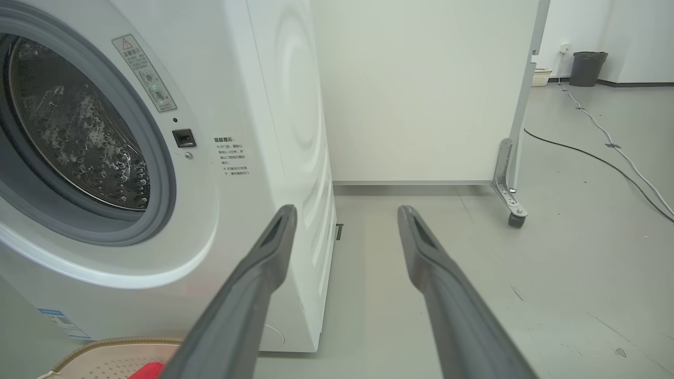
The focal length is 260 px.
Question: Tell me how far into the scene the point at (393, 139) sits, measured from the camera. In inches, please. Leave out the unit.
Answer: 34

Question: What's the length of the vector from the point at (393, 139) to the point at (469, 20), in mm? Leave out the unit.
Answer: 391

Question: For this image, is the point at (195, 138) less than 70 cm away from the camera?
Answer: yep

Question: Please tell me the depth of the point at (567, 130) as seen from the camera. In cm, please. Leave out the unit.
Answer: 142

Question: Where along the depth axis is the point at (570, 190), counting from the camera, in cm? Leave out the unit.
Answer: 92

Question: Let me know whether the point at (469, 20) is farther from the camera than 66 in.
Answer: nope

